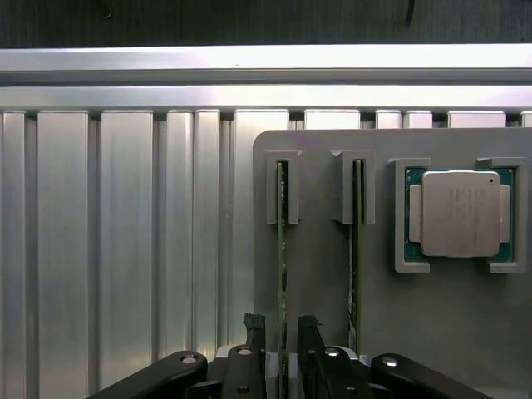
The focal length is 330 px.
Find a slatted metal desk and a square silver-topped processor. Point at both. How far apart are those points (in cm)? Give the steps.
Slatted metal desk: at (125, 249), depth ≈ 19.2 cm
Square silver-topped processor: at (461, 214), depth ≈ 16.1 cm
Gap in the image plane ≈ 18.1 cm
Depth gap = 19.2 - 16.1 = 3.1 cm
Total distance = sqrt(gap in the image plane^2 + depth gap^2) = sqrt(18.1^2 + 3.1^2) = 18.4 cm
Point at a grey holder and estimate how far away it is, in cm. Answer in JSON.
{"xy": [323, 287], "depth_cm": 17.8}
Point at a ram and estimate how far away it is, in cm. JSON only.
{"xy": [282, 249], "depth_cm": 16.2}
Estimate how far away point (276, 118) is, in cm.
18.6
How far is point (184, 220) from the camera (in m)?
0.190
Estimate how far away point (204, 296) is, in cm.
18.9
